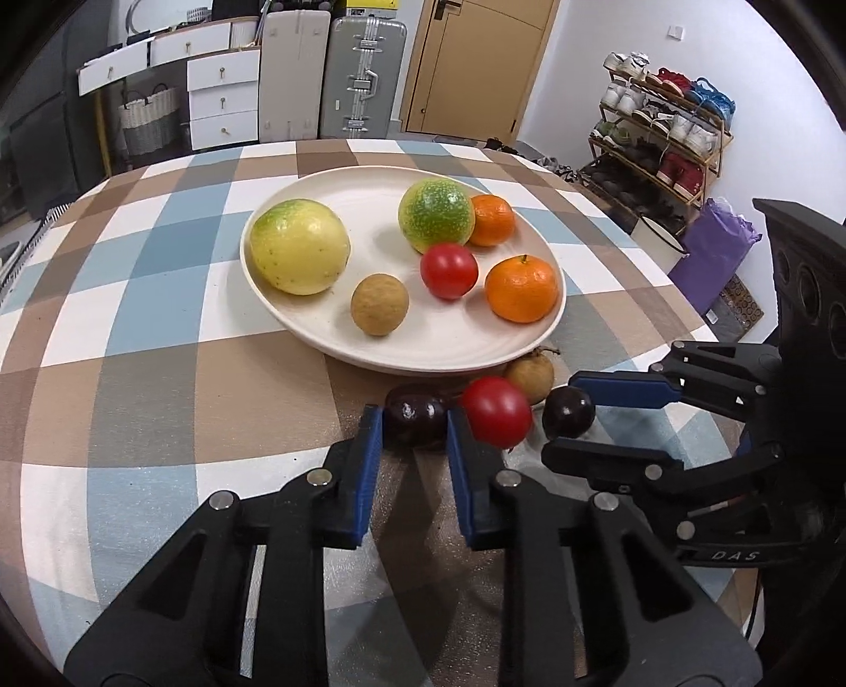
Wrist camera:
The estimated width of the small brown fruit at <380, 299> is 0.026 metres.
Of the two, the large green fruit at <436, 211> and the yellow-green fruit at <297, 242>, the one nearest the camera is the yellow-green fruit.
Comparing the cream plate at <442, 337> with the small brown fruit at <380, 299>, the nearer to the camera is the small brown fruit.
